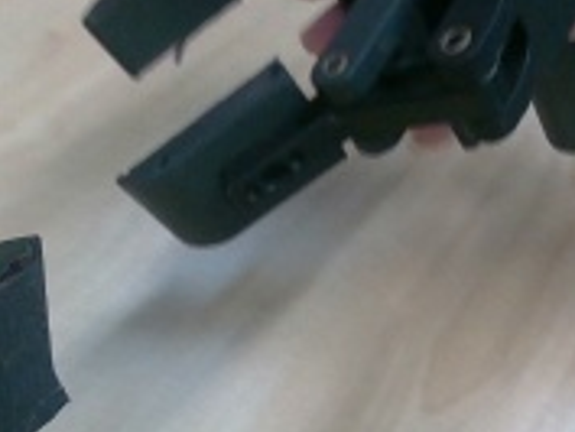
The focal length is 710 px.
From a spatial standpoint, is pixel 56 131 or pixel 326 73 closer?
pixel 326 73

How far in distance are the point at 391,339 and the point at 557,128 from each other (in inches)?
3.31

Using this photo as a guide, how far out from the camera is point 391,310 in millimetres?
242

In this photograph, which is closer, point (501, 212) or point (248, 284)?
point (248, 284)

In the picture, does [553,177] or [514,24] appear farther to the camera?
[553,177]

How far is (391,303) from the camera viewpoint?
0.799 ft

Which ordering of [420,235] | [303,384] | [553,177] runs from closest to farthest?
[303,384]
[420,235]
[553,177]

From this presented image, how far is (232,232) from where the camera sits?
0.456ft

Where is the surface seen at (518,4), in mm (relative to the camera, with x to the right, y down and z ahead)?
(39, -36, 124)

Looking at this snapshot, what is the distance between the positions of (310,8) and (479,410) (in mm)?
214

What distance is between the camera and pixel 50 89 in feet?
0.969

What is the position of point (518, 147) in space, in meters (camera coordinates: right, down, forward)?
(0.097, -0.028, 0.301)

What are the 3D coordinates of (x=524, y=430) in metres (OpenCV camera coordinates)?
(0.074, 0.067, 0.218)

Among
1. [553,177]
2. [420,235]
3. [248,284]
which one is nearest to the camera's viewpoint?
[248,284]

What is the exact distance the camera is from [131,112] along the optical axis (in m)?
0.291

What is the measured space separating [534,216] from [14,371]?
237mm

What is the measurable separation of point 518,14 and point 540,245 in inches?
6.36

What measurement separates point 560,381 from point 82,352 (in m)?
0.155

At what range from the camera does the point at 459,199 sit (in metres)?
0.279

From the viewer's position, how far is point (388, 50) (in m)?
0.126

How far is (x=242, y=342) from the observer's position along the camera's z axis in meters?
0.227

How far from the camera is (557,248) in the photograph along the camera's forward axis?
0.268m

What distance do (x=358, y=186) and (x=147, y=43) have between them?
0.349ft
